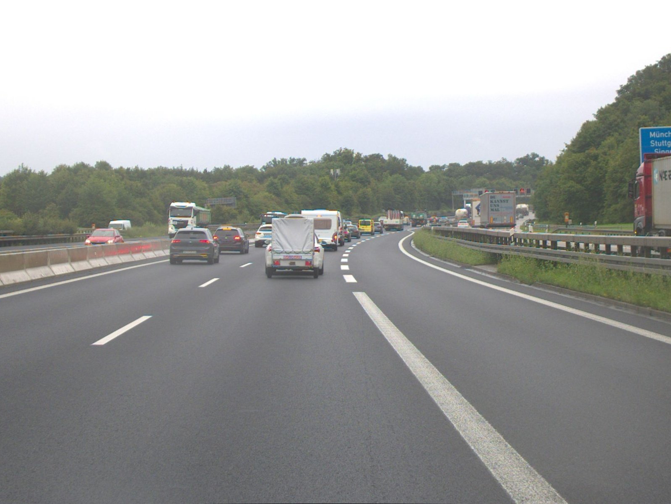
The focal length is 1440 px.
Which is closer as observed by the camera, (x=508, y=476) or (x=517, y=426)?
(x=508, y=476)

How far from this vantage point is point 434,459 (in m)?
9.57

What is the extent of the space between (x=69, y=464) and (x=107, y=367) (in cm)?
628

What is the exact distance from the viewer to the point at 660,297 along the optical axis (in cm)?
2655

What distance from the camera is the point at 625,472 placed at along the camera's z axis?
30.0 ft

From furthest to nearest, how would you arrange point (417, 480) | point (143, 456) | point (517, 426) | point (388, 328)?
point (388, 328), point (517, 426), point (143, 456), point (417, 480)

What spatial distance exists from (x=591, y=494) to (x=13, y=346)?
11502 mm

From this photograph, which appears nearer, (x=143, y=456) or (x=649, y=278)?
(x=143, y=456)

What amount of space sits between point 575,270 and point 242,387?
24276 mm

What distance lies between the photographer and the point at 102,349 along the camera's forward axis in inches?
699

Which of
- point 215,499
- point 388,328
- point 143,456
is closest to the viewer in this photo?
point 215,499

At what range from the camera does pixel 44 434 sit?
10515 millimetres

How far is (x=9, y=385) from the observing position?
13779 mm

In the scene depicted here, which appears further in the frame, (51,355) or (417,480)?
(51,355)

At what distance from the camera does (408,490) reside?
329 inches

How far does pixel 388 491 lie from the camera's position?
8430 mm

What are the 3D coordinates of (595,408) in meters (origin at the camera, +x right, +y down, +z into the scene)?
(2.21, 1.32, 12.26)

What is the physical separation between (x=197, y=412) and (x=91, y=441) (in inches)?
64.9

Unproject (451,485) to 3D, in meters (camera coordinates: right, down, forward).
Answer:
(0.69, 1.38, 8.54)

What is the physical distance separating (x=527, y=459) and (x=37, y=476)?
10.5 feet

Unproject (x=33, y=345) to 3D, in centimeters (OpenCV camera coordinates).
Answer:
(-388, 120, 1839)

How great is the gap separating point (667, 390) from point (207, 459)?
5.62 meters

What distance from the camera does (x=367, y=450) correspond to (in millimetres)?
9847
